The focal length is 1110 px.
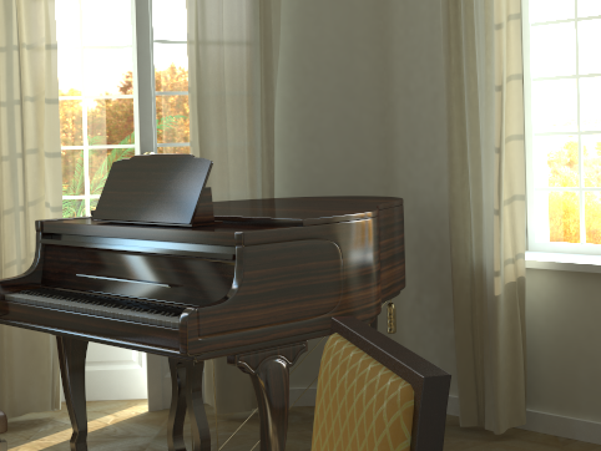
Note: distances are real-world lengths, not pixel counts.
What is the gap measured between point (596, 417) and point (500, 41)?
1851 millimetres

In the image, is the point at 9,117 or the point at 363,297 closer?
the point at 363,297

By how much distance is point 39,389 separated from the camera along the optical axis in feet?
20.7

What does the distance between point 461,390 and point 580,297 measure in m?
0.78

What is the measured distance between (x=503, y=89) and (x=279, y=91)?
1468 millimetres

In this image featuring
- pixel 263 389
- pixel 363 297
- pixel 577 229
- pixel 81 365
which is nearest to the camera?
pixel 263 389

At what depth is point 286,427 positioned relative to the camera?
13.6 feet

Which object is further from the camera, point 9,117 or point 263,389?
point 9,117

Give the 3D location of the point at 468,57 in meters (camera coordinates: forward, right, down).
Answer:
(5.42, 0.83, -0.83)

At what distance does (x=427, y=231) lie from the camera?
19.5 feet

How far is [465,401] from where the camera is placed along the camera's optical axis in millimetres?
5529

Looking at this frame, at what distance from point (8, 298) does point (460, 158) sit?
7.28ft

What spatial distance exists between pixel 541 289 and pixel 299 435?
142 cm

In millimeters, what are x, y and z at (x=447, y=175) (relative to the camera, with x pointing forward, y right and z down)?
(5511, 735, -253)

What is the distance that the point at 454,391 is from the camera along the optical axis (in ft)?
19.3

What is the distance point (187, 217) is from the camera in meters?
4.34

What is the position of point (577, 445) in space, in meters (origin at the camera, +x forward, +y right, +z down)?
(5.19, 1.31, 1.04)

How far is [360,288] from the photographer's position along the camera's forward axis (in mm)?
4388

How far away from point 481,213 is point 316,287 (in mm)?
1574

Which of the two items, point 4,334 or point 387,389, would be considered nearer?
point 387,389

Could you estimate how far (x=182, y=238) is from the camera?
14.0 feet

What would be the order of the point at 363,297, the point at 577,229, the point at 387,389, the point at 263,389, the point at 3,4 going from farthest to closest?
the point at 3,4
the point at 577,229
the point at 363,297
the point at 263,389
the point at 387,389

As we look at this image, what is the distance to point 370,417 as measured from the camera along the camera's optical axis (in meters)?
1.90
